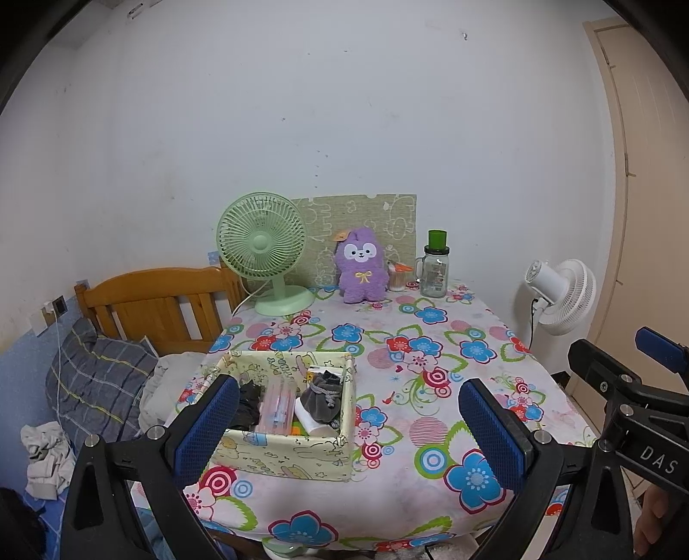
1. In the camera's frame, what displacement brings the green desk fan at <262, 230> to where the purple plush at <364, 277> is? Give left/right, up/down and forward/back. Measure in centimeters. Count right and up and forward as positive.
[+23.8, -9.4, +15.4]
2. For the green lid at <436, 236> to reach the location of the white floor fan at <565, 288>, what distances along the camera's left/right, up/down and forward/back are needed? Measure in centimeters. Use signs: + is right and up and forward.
[+50.8, -13.2, +0.9]
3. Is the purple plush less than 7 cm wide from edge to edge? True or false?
False.
